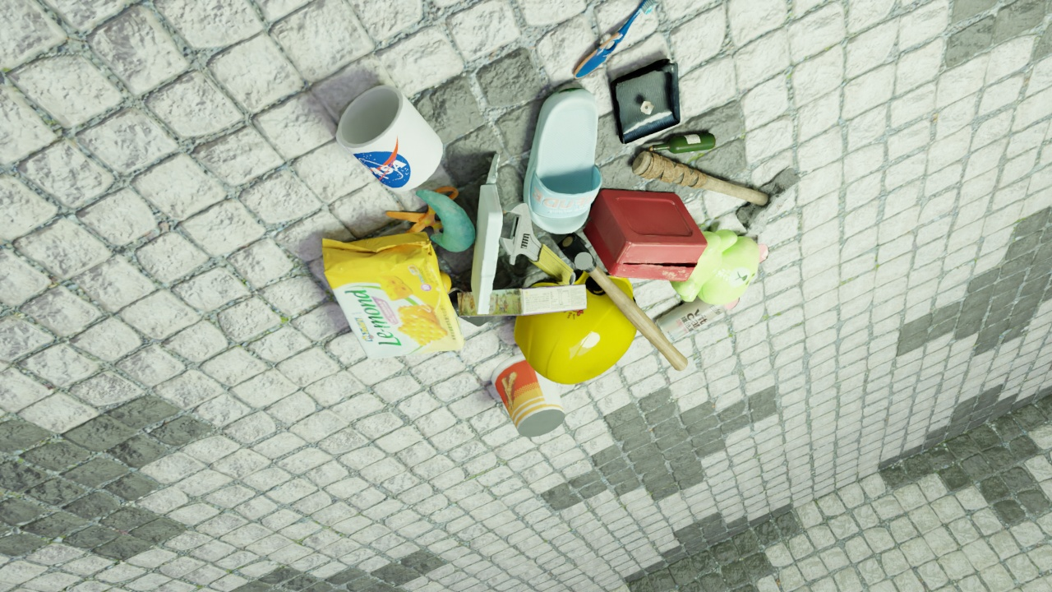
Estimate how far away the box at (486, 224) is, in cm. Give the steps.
Opposite edges: (496, 153), (480, 315)
Actual span across the view ~ 22.8 cm
Apparent span = sqrt((496 - 480)**2 + (315 - 153)**2) = 163 px
Focal length ~ 750 px
Distance = focal length * actual span / apparent span = 750 * 22.8 / 163 = 104.9 cm
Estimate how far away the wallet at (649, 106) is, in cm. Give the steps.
Opposite edges: (614, 112), (679, 88)
Actual span across the view ~ 9.4 cm
Apparent span = sqrt((679 - 614)**2 + (112 - 88)**2) = 69 px
Distance = focal length * actual span / apparent span = 750 * 9.4 / 69 = 102.2 cm
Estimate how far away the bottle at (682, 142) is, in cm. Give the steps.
Opposite edges: (649, 146), (716, 139)
Actual span across the view ~ 10.0 cm
Apparent span = sqrt((716 - 649)**2 + (146 - 139)**2) = 67 px
Distance = focal length * actual span / apparent span = 750 * 10.0 / 67 = 111.9 cm
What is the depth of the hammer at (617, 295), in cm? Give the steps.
Opposite edges: (562, 234), (680, 370)
Actual span across the view ~ 29.1 cm
Apparent span = sqrt((680 - 562)**2 + (370 - 234)**2) = 180 px
Distance = focal length * actual span / apparent span = 750 * 29.1 / 180 = 121.2 cm
